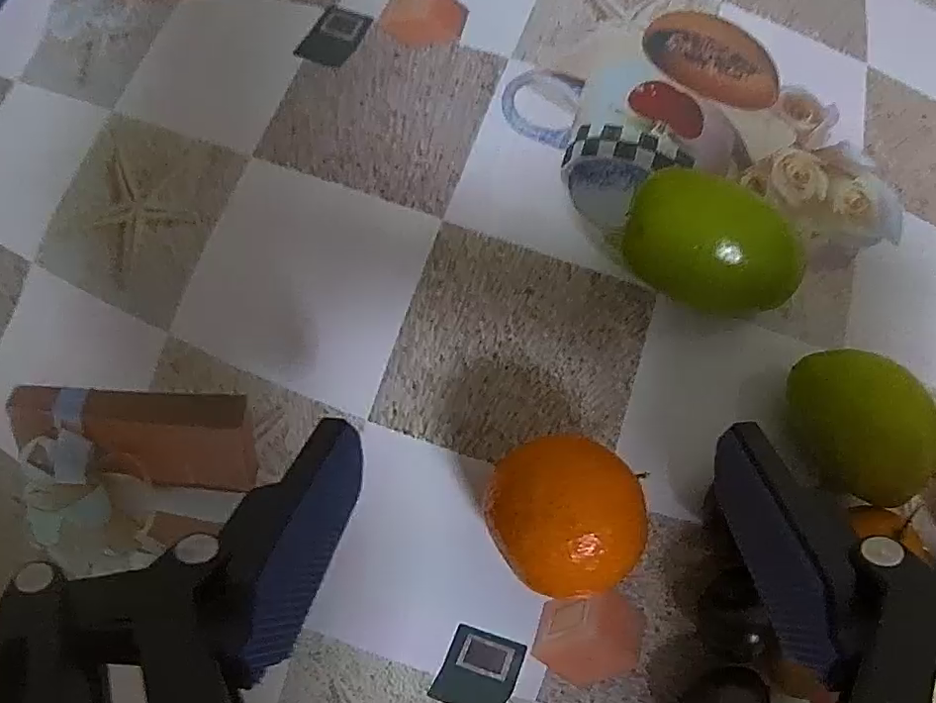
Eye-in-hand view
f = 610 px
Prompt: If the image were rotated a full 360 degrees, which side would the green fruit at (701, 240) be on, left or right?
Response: Right

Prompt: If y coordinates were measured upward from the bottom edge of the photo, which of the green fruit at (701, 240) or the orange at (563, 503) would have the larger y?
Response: The green fruit

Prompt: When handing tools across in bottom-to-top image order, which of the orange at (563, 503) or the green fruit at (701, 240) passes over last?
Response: The green fruit

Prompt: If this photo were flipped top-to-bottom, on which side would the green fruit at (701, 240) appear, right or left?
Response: Right

